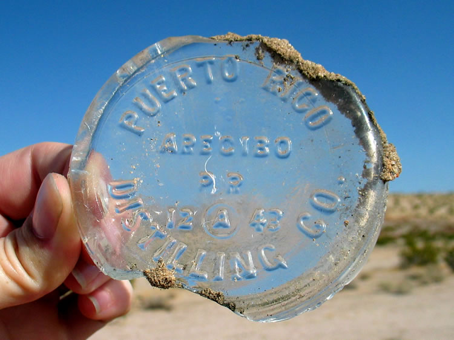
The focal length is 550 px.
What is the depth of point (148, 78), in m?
0.133
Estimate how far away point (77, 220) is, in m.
0.133
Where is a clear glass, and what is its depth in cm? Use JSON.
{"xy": [229, 176], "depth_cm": 13.2}
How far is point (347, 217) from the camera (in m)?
0.130
